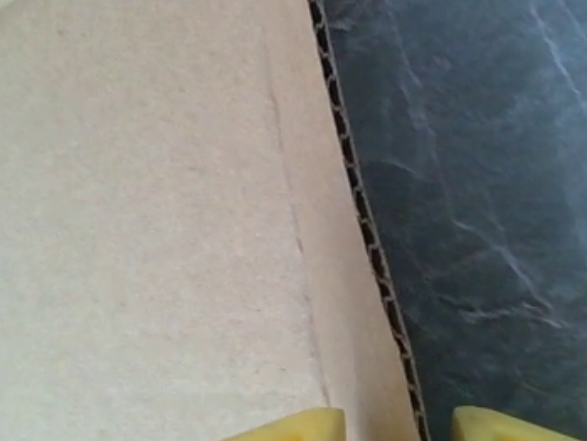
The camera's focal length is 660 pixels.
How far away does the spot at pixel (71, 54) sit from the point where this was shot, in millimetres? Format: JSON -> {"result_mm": 167}
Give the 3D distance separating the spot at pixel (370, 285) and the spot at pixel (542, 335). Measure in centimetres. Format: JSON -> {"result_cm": 2.8}
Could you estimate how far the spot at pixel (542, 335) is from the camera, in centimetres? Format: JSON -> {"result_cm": 9.4}
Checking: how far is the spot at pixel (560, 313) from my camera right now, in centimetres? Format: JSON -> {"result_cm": 9.2}
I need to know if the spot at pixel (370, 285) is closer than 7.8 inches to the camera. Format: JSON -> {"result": true}
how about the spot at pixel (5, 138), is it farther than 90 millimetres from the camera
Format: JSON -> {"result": true}
